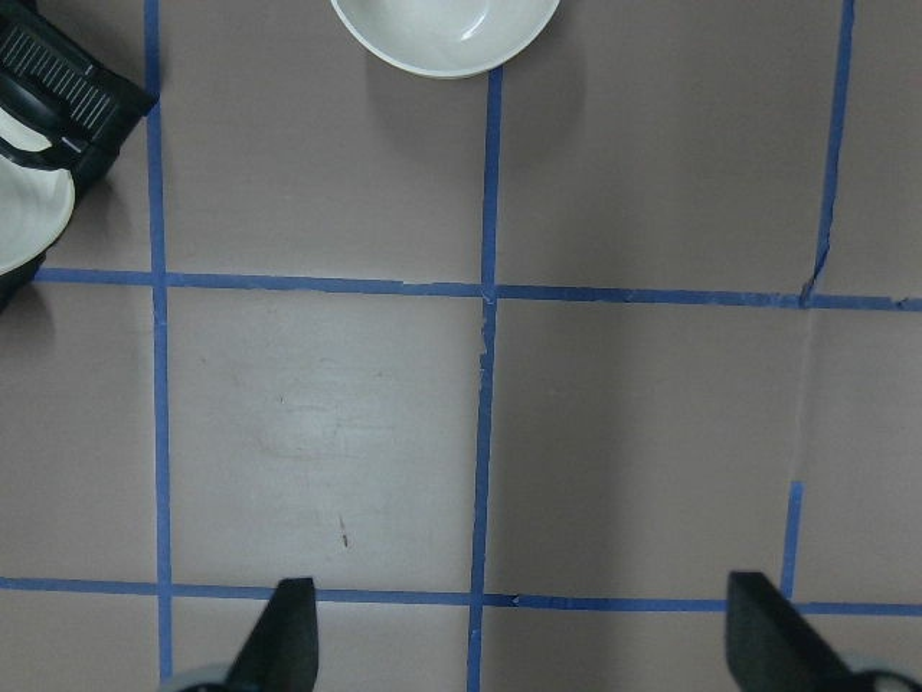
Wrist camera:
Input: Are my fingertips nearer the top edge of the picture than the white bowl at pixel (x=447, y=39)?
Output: No.
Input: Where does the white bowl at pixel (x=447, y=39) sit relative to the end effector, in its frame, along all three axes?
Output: Travel 2.7 centimeters to the left, 23.3 centimeters up and 32.3 centimeters forward.
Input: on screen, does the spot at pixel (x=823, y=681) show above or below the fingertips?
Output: In the photo, the spot at pixel (x=823, y=681) is below the fingertips.
